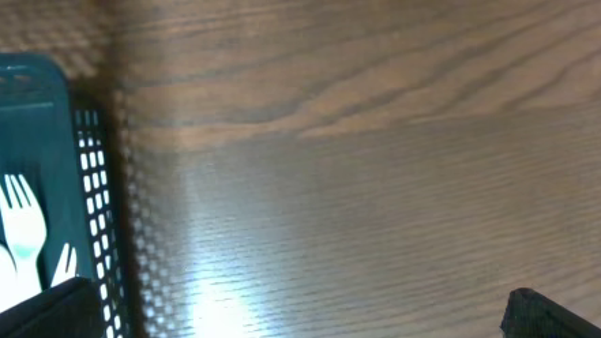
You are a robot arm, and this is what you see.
In this image, the fork seen at 25,231 sits on the gripper's left.
Relative to the camera, the fork seen at 25,231 sits at a depth of 11 in.
